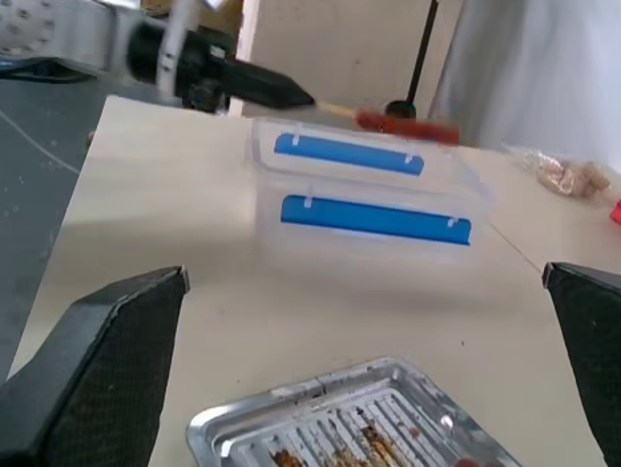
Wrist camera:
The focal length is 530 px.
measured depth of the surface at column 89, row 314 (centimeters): 7.3
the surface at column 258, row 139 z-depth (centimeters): 47.7
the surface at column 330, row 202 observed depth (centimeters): 39.8
